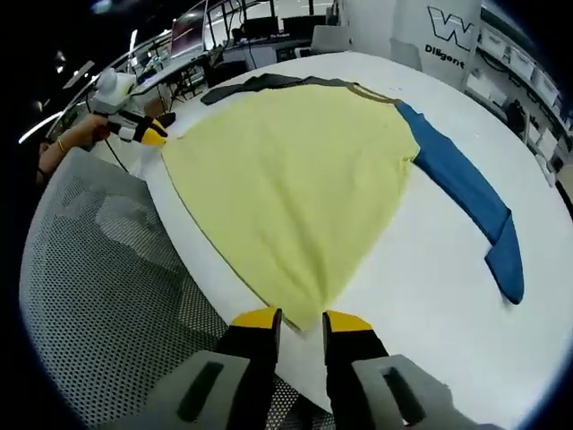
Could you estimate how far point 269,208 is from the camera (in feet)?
0.600

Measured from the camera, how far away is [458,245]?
0.485 feet

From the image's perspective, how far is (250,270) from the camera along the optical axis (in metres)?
0.153

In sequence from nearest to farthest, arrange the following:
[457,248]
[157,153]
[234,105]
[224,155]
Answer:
[457,248]
[224,155]
[157,153]
[234,105]

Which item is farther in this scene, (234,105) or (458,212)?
(234,105)

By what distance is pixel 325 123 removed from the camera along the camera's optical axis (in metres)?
0.253

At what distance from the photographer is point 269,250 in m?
0.161

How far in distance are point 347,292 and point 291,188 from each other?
115 millimetres

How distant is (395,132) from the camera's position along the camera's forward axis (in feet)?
0.776

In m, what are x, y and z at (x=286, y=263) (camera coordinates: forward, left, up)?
(0.154, 0.009, -0.032)

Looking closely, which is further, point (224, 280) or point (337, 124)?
point (337, 124)

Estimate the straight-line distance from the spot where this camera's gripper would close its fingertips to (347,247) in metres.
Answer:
0.056

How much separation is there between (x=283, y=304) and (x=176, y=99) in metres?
4.465

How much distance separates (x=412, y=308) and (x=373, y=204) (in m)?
0.105

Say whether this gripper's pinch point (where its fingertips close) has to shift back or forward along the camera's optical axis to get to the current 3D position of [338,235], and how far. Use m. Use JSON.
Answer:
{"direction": "forward", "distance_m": 0.035}

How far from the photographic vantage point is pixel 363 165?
203 mm

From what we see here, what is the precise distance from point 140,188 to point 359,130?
356mm

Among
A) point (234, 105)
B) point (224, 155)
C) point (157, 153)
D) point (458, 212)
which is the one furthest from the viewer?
point (234, 105)

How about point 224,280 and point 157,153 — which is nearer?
point 224,280

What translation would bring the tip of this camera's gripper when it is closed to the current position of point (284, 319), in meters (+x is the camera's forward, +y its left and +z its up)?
(0.006, 0.021, -0.018)

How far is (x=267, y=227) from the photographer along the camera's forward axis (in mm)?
172

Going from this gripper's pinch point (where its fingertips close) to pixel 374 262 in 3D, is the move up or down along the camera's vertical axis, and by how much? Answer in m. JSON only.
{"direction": "up", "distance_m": 0.023}

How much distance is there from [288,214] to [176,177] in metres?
0.179

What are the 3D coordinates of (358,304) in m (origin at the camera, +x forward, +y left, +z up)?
(0.135, -0.048, -0.063)

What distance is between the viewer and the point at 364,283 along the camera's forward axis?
0.467 ft

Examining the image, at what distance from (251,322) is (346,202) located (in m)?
0.138

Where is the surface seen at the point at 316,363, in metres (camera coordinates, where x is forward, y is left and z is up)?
(0.114, -0.014, -0.104)
